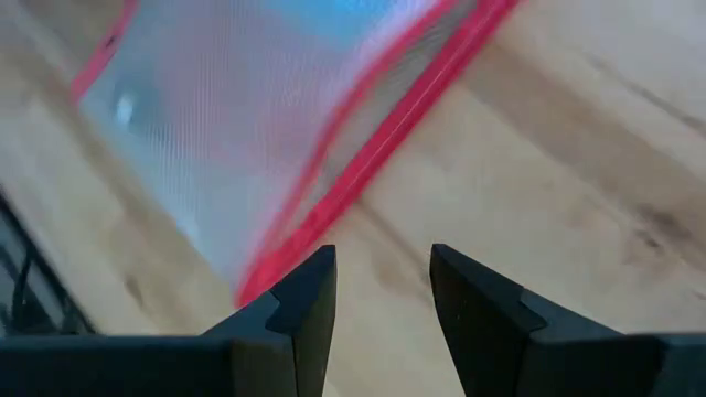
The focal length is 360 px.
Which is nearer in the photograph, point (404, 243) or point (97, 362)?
point (97, 362)

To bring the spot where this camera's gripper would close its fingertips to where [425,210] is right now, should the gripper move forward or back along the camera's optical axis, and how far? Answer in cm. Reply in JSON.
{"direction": "forward", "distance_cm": 8.5}

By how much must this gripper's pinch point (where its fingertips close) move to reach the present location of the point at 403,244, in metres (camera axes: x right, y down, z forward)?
(0.018, 0.006, 0.090)

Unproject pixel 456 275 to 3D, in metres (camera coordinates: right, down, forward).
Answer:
(0.025, 0.018, 0.086)

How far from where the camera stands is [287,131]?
0.225 m

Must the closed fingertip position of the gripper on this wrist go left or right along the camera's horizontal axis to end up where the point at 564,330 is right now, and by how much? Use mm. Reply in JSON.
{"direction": "right", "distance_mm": 24}

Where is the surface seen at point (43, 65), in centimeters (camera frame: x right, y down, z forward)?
(-27.2, -11.8, 31.1)

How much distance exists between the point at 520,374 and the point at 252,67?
22.9 centimetres

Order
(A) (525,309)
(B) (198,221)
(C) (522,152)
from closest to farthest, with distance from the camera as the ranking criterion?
(A) (525,309), (C) (522,152), (B) (198,221)

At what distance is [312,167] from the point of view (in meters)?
0.219

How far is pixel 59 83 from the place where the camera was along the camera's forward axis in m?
0.304

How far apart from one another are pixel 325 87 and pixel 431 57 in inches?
2.50

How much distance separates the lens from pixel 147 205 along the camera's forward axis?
0.881 ft

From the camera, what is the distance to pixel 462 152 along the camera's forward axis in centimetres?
18.7

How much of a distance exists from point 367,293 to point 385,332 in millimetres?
24

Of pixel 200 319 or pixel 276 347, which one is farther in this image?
pixel 200 319

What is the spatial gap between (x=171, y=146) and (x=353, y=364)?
0.197 meters

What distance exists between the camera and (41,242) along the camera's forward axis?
12.37 inches

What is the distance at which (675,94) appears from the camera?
0.155 m

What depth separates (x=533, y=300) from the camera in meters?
0.069

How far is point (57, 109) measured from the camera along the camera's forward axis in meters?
0.305

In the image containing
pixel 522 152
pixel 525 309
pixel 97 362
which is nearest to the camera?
pixel 97 362

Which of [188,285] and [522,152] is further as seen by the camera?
[188,285]

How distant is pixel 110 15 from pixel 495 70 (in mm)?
294

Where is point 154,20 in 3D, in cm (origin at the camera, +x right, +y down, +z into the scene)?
(-14.7, -13.4, 26.4)

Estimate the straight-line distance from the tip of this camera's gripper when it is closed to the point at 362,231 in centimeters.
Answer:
9.9

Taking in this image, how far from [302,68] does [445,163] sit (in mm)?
105
